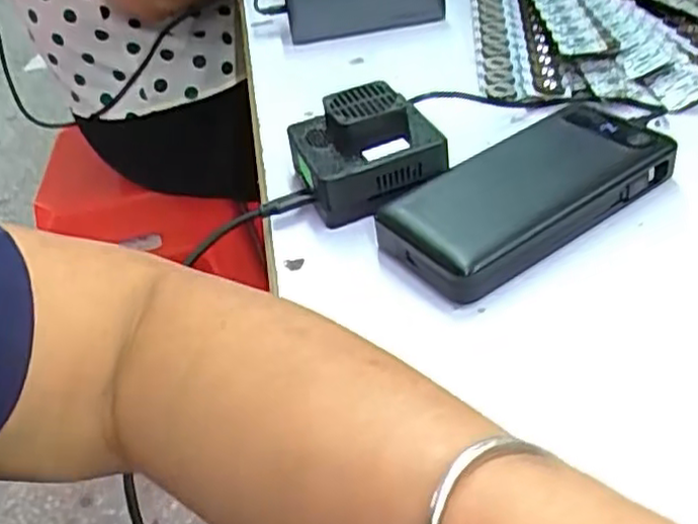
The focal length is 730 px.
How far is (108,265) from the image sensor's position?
0.792 ft

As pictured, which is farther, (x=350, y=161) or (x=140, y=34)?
(x=140, y=34)

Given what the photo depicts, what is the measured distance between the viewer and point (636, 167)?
38.2 centimetres

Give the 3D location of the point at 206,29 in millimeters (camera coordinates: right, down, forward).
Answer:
(-170, -277, 872)

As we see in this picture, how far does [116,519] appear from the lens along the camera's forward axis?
1149 millimetres

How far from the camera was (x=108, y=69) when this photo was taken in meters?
0.796

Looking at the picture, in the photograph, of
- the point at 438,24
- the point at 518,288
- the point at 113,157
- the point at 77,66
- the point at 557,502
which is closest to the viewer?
the point at 557,502

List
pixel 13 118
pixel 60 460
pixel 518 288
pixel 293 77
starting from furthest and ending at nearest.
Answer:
pixel 13 118
pixel 293 77
pixel 518 288
pixel 60 460

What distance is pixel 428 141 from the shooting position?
1.359 feet

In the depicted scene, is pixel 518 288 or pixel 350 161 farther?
pixel 350 161

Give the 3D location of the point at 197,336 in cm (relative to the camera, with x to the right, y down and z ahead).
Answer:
(-4.6, 2.3, 22.2)

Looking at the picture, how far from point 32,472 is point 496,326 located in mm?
211

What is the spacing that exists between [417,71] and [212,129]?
33.1 centimetres

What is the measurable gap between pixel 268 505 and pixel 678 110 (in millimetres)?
388

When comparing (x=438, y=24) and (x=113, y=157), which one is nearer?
(x=438, y=24)

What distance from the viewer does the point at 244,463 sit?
205 mm

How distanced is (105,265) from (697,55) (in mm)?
445

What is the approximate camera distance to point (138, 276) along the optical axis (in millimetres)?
242

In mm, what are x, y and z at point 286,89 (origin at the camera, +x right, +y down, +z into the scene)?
(-63, -175, 740)

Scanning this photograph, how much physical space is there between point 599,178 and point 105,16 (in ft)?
1.863

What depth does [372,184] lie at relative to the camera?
0.407 m

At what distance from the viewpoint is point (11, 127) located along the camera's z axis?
7.107 ft

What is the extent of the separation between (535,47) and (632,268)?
0.245 metres
